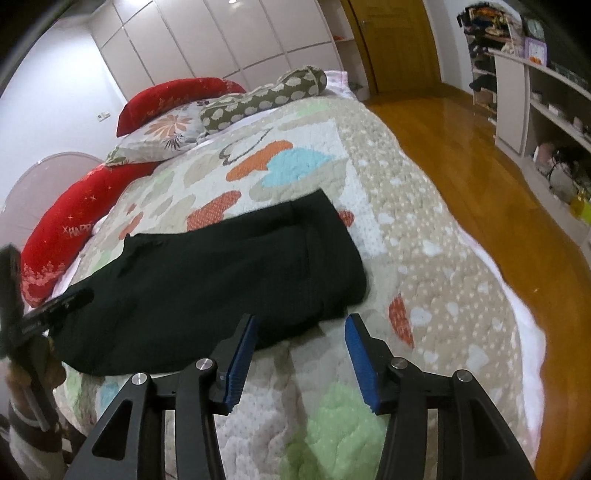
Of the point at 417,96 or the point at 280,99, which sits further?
the point at 417,96

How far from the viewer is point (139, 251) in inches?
10.52

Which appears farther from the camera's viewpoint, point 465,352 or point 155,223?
point 155,223

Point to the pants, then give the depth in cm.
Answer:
[221,280], 18.7 cm

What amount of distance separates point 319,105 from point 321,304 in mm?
482

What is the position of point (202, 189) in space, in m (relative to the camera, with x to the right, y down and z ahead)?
(-0.159, -0.124, 0.351)

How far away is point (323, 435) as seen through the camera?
0.323 ft

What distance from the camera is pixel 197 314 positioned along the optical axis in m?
0.18

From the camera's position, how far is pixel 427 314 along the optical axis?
0.12m

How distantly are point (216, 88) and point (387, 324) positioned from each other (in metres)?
1.09

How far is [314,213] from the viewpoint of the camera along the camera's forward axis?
7.51 inches

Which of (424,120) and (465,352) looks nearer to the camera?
(465,352)

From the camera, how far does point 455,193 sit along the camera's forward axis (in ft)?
2.73

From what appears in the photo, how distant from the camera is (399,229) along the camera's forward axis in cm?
17.5

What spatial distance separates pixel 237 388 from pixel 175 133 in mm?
846

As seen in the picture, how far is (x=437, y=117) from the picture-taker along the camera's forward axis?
1328mm

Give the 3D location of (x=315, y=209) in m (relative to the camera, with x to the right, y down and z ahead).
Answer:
(0.016, -0.045, 0.191)

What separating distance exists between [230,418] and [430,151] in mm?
1475
